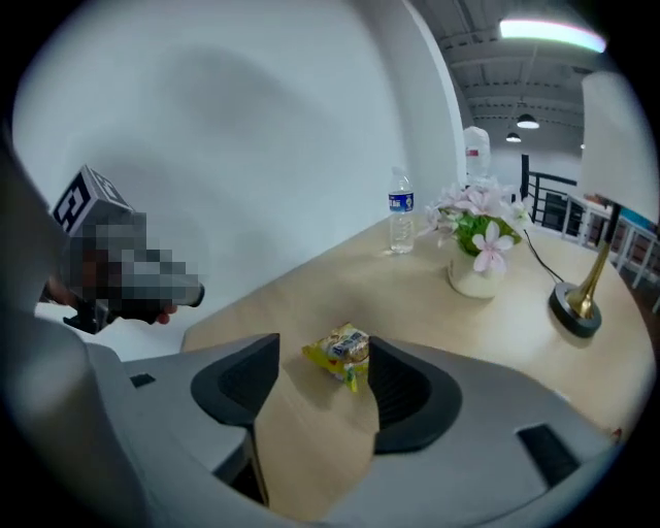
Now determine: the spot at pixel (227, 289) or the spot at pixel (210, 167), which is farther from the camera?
The spot at pixel (227, 289).
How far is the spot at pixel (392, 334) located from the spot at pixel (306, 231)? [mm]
roughly 379 mm
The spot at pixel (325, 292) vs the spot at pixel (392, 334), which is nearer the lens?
The spot at pixel (392, 334) is closer to the camera.
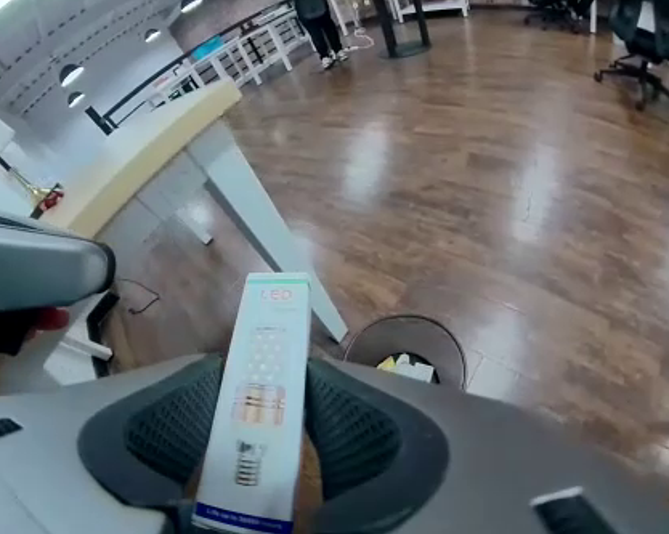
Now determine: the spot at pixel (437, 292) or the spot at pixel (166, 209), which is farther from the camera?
The spot at pixel (437, 292).
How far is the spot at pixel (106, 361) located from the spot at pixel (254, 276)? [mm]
roughly 1495 mm
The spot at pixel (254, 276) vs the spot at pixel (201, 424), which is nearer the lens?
The spot at pixel (201, 424) is closer to the camera.
